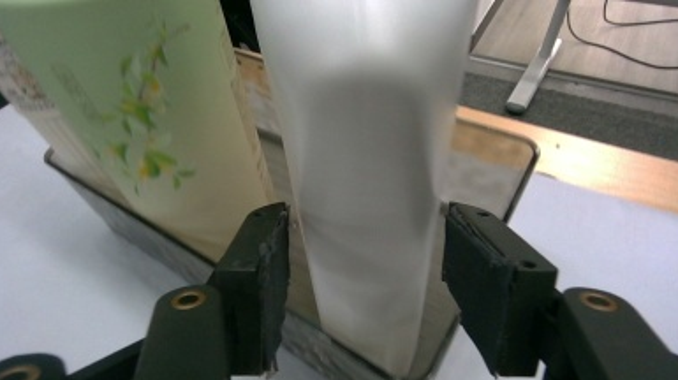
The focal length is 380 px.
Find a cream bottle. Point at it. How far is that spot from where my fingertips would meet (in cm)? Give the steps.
Where the fingertips would meet: pixel (364, 233), depth: about 11.2 cm
Cream bottle: pixel (127, 58), depth: about 13.0 cm
Forward = object depth - fingertip depth = 13.0 - 11.2 = 1.8 cm
Right of the fingertips: about -7.9 cm
Down from the fingertips: about -5.8 cm
Distance = sqrt(forward^2 + right^2 + down^2) = sqrt(1.8^2 + (-7.9)^2 + (-5.8)^2) = 10.0 cm
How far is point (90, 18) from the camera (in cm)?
11.8
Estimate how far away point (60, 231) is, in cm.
30.1
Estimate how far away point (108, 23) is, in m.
0.121
